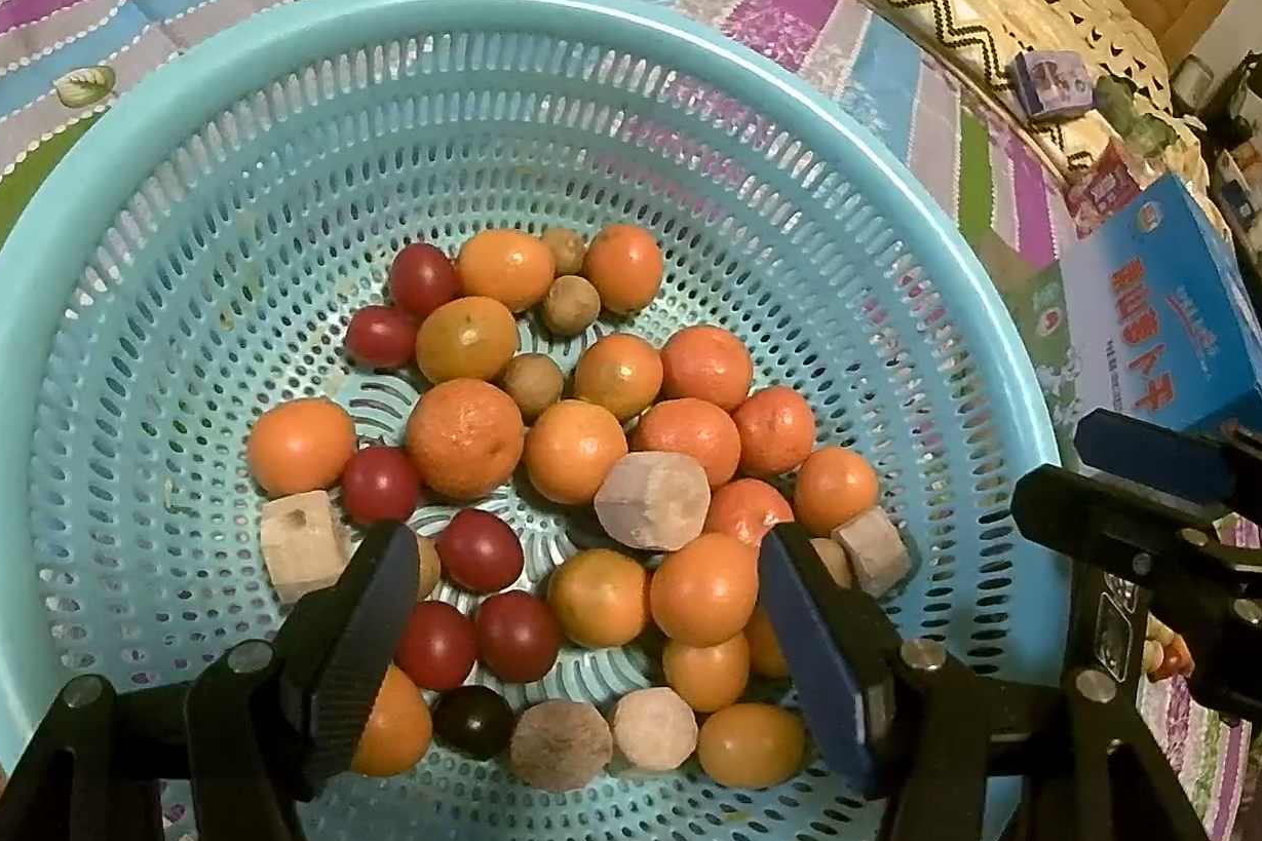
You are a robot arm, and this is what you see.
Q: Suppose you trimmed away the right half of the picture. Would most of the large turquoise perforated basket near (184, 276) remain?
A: yes
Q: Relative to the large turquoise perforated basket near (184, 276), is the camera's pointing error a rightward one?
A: yes
